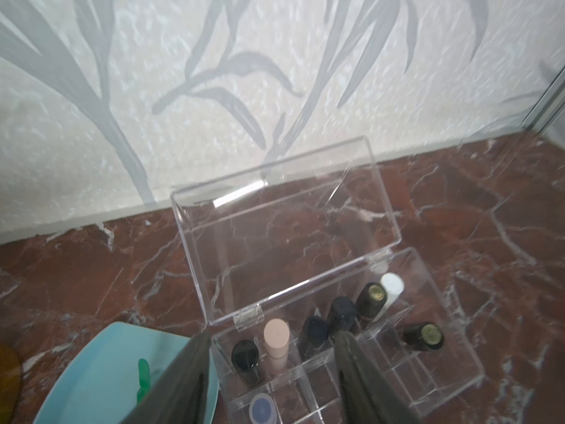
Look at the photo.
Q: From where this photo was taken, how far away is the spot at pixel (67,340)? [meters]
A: 0.245m
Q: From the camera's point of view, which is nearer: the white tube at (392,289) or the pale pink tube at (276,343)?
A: The pale pink tube
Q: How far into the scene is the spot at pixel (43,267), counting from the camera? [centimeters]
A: 29.9cm
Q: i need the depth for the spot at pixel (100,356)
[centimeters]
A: 23.1cm
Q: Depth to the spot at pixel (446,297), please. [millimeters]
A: 287mm
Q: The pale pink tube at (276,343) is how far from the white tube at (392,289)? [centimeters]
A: 11.5cm
